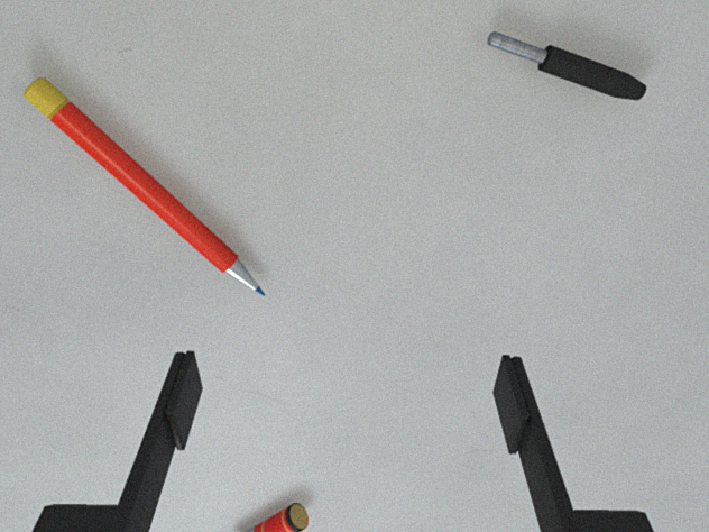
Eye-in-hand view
### Which has the larger distance to the camera, the plug @ (x=573, y=67) or the battery @ (x=282, y=523)?
the battery

### Tell me the distance from the viewpoint to the spot at pixel (x=136, y=289). I need it in mm.
209 mm

### Who's closer to the camera, the spot at pixel (x=597, y=263) or the spot at pixel (x=14, y=427)?
the spot at pixel (x=597, y=263)

### Please determine whether the spot at pixel (x=77, y=459) is closer to the camera than the spot at pixel (x=567, y=220).
no

